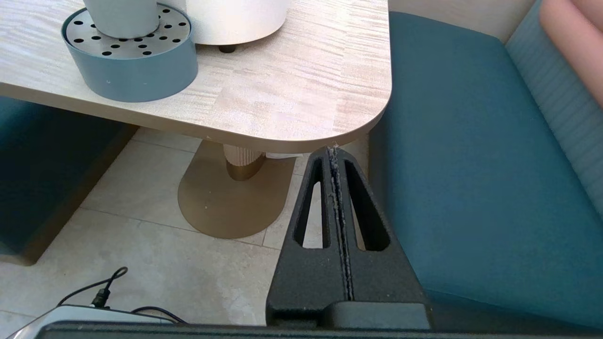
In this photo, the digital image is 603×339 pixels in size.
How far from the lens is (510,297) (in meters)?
0.561
